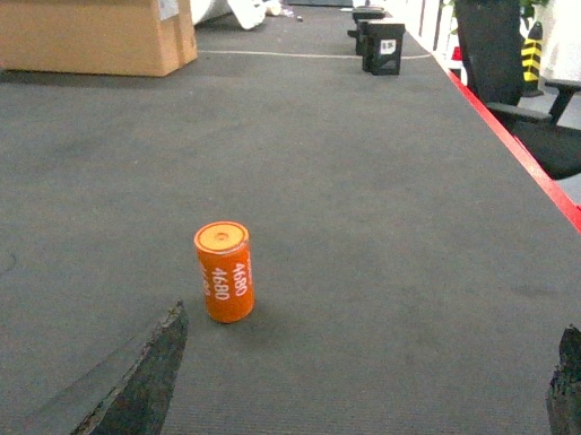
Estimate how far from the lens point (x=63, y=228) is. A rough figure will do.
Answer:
The depth at point (x=63, y=228) is 22 inches.
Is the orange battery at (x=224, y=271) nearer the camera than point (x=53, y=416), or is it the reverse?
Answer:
Out of the orange battery at (x=224, y=271) and point (x=53, y=416), closest to the camera is point (x=53, y=416).
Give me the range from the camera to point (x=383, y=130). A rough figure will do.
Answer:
The distance from the camera to point (x=383, y=130) is 34 inches.
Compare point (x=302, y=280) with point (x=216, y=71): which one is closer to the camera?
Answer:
Of point (x=302, y=280) and point (x=216, y=71), the camera is closer to point (x=302, y=280).
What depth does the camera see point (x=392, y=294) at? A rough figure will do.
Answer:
The image puts point (x=392, y=294) at a depth of 17 inches.
